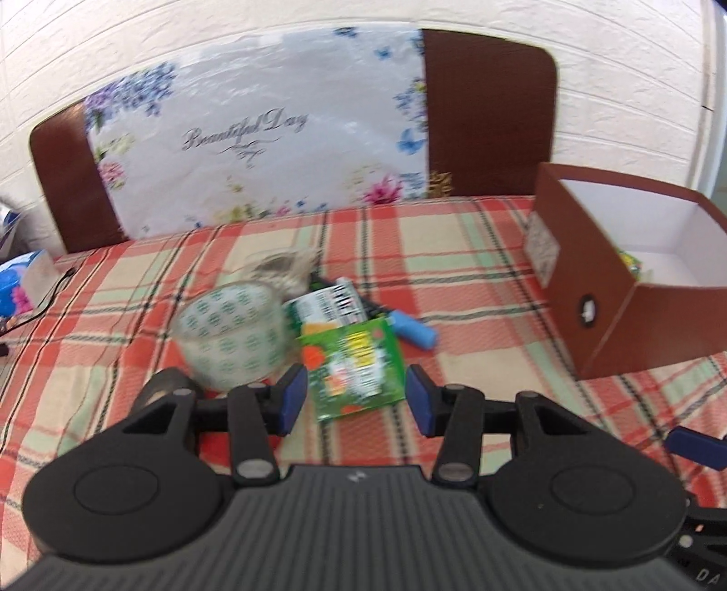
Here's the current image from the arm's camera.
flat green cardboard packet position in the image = (x=353, y=369)
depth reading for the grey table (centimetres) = Not found
